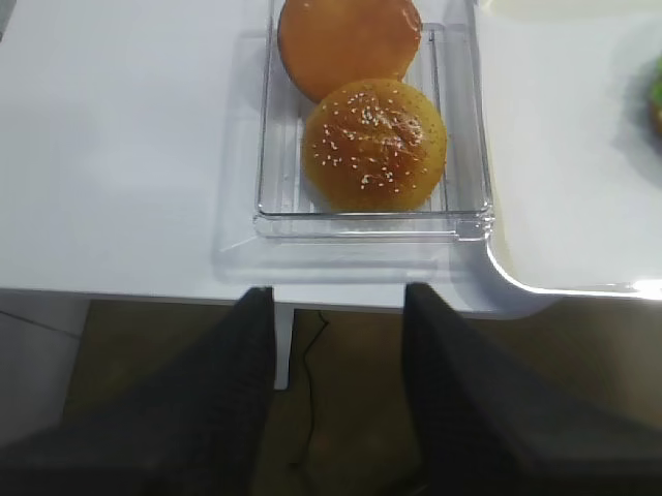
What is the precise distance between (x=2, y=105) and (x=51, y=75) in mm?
42

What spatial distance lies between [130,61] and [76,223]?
0.138 metres

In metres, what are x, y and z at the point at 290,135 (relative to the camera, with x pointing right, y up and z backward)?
(-0.030, 0.064, -0.365)

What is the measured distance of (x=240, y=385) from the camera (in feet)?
0.286

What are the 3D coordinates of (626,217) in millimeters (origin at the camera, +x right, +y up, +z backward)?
(187, 4, -325)

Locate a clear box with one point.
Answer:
(267, 124)

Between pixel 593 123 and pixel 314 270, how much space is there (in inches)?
8.53

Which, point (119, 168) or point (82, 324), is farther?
point (82, 324)

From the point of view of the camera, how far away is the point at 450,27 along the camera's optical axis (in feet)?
1.286

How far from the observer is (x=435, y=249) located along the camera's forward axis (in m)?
0.327

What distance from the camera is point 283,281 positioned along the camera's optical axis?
325 mm

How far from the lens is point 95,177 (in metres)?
0.363

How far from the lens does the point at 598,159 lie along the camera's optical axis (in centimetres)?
34.1

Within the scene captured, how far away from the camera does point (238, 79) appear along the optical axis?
0.387m

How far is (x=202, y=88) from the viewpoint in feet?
1.268

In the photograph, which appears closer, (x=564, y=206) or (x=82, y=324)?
(x=564, y=206)

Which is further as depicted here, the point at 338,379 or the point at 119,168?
the point at 338,379

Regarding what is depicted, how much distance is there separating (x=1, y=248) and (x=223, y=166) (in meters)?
0.158
